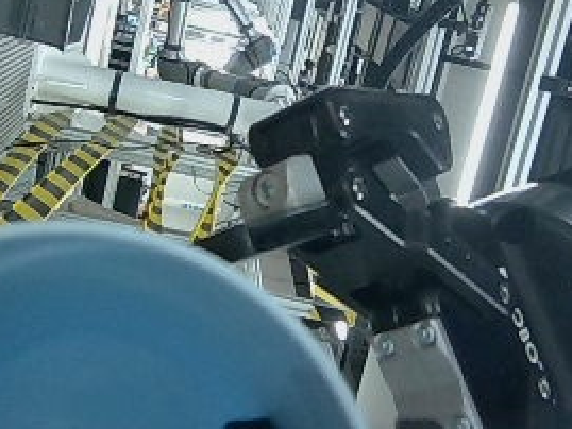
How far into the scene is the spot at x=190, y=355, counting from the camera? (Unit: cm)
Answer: About 17.0 cm from the camera.
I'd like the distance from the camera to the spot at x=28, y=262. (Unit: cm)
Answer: 14.2 cm, roughly.
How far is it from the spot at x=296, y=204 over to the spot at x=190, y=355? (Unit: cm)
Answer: Roughly 10.8 cm in a straight line.
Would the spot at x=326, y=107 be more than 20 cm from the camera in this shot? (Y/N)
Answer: Y.
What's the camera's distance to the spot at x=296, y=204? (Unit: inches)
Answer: Somewhere near 10.7 in.
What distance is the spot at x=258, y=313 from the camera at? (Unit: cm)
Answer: It's roughly 13.8 cm from the lens.
